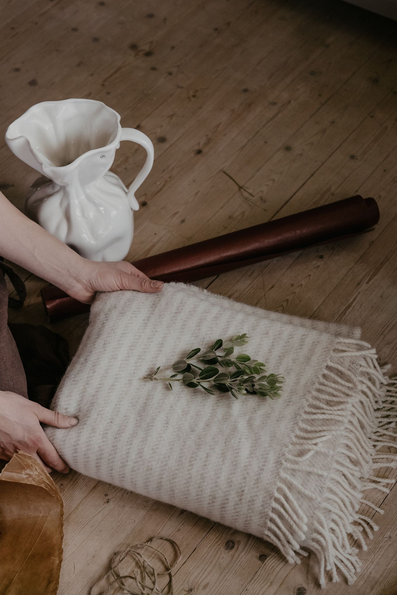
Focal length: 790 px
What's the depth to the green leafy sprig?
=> 0.932 m
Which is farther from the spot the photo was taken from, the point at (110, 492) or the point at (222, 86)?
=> the point at (222, 86)
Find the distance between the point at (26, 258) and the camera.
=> 1.018 m
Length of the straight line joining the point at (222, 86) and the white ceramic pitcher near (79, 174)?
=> 0.463 m
